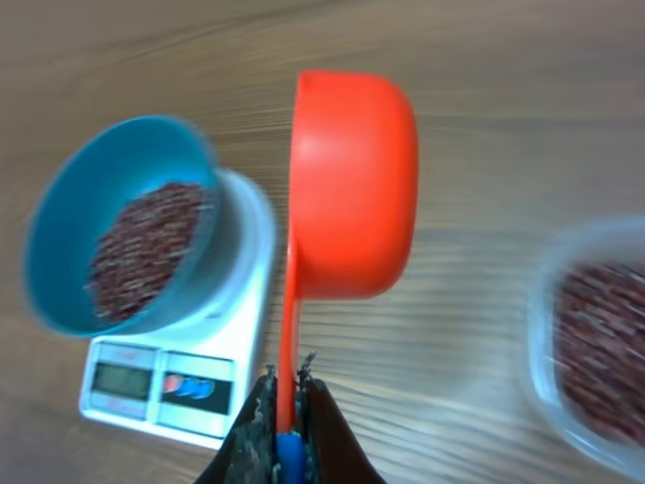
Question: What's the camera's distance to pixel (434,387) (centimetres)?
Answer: 29 cm

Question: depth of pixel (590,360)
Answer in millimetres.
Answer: 240 mm

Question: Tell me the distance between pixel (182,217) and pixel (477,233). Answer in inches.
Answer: 9 in

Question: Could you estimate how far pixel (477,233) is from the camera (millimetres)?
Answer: 317 mm

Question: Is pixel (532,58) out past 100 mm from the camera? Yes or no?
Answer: yes

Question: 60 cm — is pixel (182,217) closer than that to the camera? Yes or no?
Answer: yes

